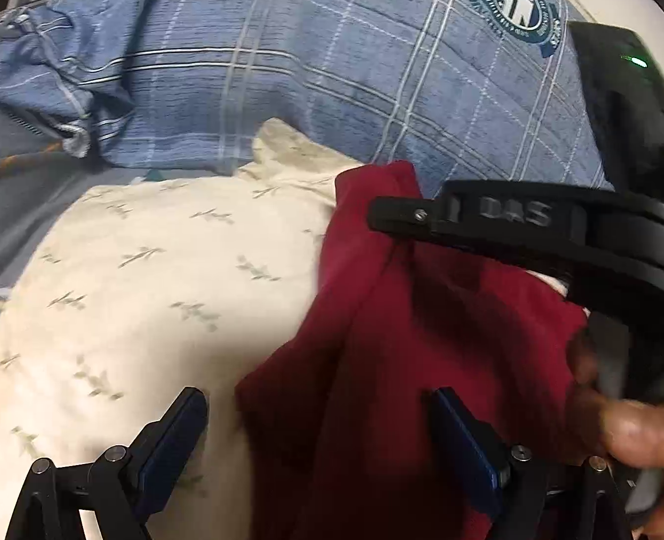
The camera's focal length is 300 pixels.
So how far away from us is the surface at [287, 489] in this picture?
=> 9.2 cm
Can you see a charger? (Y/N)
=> N
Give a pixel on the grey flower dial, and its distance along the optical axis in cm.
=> I can't tell, because I don't see any grey flower dial.
